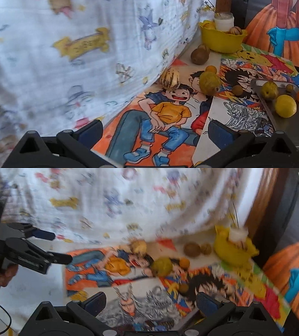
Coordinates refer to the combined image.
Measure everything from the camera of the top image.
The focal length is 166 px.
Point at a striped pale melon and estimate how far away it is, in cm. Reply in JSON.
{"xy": [169, 80], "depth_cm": 35.9}
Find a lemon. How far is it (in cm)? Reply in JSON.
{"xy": [285, 106], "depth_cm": 29.1}
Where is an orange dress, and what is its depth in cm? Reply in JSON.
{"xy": [287, 15], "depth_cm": 69.7}
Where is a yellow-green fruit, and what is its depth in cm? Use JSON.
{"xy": [210, 84], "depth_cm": 35.1}
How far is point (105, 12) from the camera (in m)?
0.165
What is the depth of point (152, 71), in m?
0.298
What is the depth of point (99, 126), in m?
0.126
